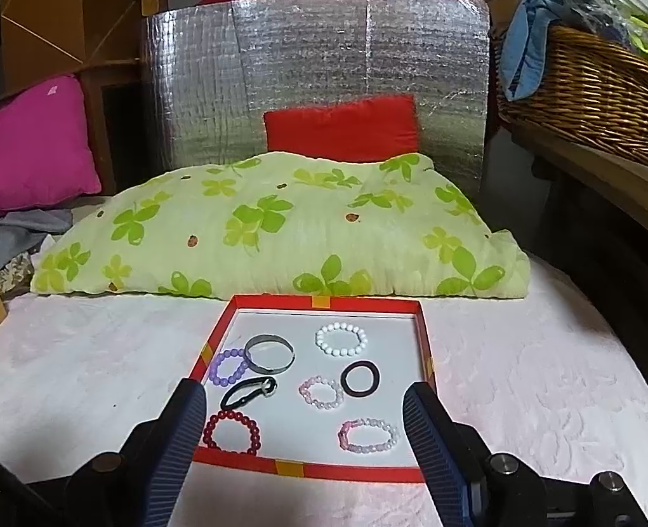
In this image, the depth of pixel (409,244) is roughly 0.581 m.
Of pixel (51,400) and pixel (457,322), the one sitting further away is pixel (457,322).
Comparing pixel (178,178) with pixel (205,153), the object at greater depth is pixel (205,153).
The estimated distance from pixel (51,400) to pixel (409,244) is 0.555 m.
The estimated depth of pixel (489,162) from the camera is 1.041 m.
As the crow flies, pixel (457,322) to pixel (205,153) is 0.935 m.
